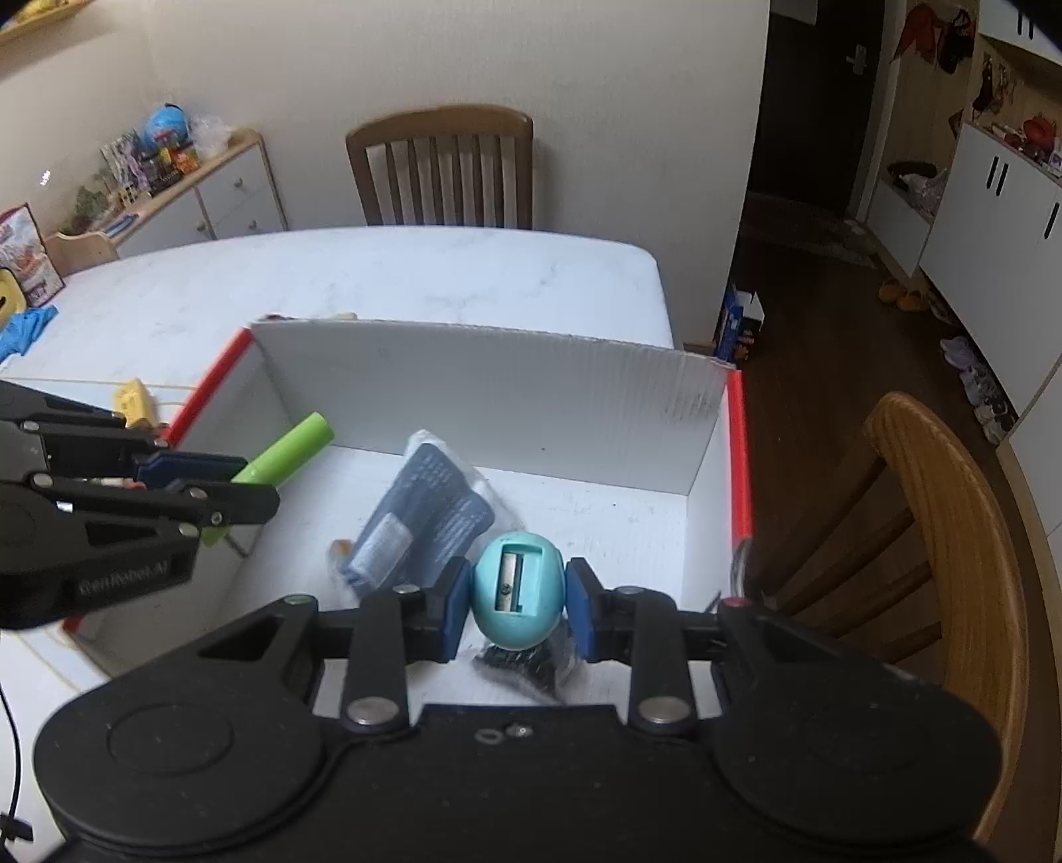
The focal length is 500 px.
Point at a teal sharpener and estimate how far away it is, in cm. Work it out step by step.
Location: (518, 585)
Endpoints: (512, 649), (524, 531)
Apparent span = √((524 - 512)² + (649 - 531)²) = 119 px
Physical span ≈ 3.3 cm
Depth = focal length · physical span / apparent span = 500 · 3.3 / 119 = 13.9 cm
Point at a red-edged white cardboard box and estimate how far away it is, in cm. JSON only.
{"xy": [614, 447], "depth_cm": 28.2}
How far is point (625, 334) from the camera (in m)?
0.407
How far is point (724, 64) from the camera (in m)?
0.780
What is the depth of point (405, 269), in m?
0.493
